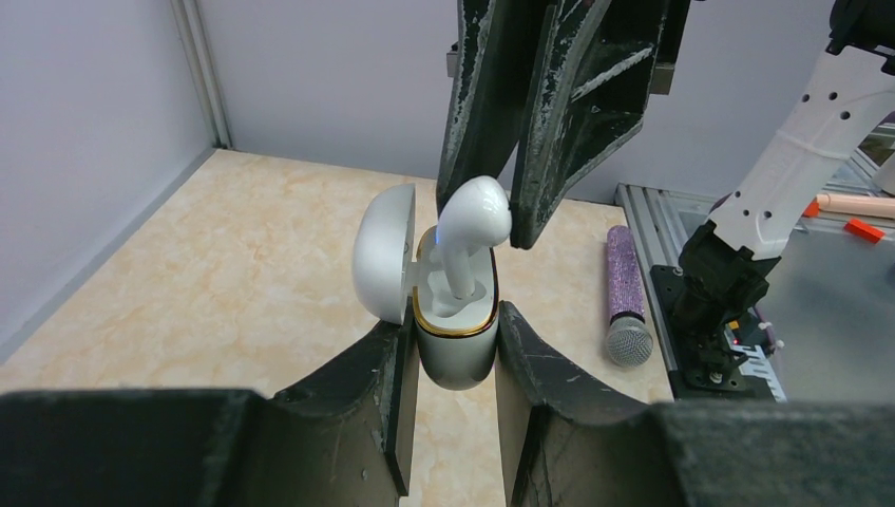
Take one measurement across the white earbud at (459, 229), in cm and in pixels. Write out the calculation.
Physical span ≈ 1.2 cm
Edge pixels: (440, 217), (489, 247)
Span in pixels = √((489 - 440)² + (247 - 217)²) = 57 px
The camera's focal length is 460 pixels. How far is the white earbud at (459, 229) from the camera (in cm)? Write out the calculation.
Distance from the camera = focal length · physical span / span in pixels = 460 · 1.2 / 57 = 9.7 cm
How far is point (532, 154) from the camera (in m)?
0.097
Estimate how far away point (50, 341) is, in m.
0.483
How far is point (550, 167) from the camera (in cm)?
10.2
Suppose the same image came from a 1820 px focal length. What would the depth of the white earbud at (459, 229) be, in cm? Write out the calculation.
Distance from the camera = focal length · physical span / span in pixels = 1820 · 1.2 / 57 = 38.3 cm
